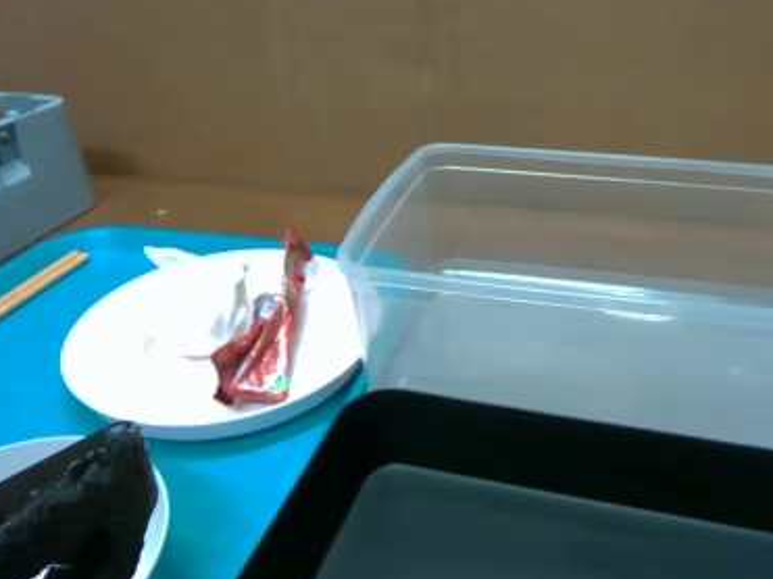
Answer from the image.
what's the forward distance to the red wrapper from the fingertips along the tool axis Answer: Close to 244 millimeters.
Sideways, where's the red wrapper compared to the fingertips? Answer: 127 millimeters to the left or so.
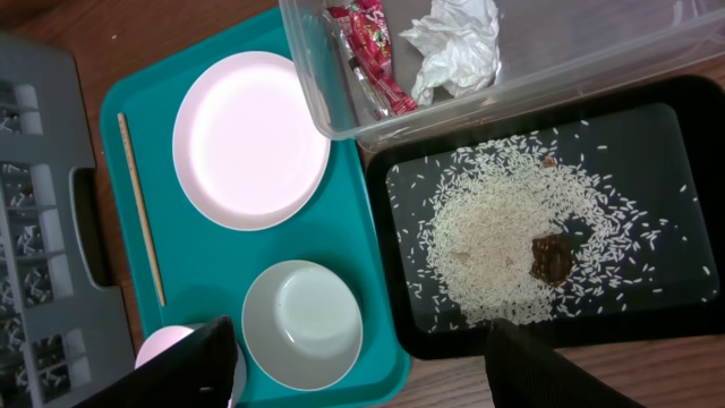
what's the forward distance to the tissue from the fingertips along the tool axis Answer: Close to 256 millimeters.
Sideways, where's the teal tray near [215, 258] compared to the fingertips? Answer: 165 millimeters to the left or so.
